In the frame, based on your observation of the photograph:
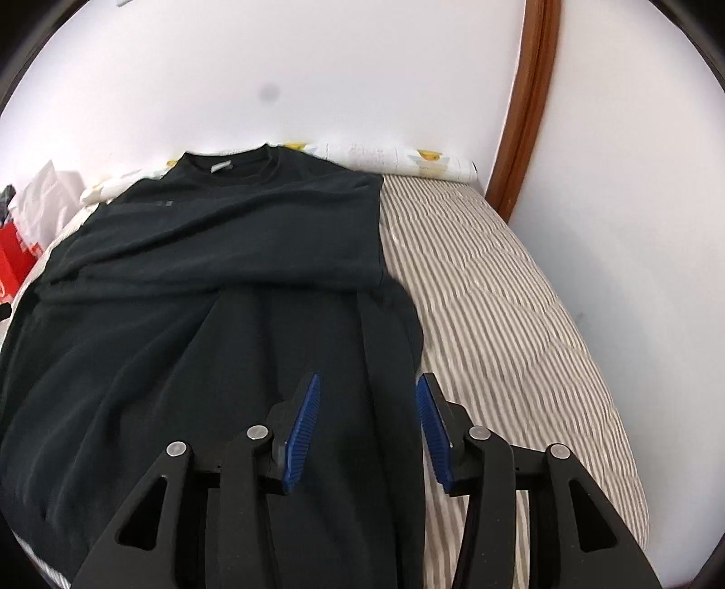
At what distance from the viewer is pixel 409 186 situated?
1.405 ft

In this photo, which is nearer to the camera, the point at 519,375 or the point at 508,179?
the point at 519,375

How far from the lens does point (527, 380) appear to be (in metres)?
0.196

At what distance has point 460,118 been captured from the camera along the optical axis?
44.2cm

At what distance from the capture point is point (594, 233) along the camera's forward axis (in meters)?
0.330

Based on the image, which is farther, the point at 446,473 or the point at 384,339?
the point at 384,339

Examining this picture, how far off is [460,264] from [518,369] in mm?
135

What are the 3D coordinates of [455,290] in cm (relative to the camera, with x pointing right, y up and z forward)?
(8.5, 1.7, 26.0)

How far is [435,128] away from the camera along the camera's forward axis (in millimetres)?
455

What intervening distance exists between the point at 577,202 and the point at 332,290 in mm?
444

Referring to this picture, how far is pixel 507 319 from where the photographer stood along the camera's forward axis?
0.242m

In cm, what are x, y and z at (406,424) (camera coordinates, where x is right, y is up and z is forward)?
(2.4, -6.9, 15.8)

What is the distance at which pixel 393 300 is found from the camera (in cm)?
21.6

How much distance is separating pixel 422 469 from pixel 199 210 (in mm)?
345

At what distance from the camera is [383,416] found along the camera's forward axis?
161mm

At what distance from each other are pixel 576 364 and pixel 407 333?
17.7 centimetres

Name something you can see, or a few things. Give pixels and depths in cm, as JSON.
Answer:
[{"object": "patterned pillow roll", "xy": [398, 158], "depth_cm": 44.8}, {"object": "striped mattress", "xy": [499, 317], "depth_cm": 24.1}]

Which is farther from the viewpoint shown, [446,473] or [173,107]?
[173,107]
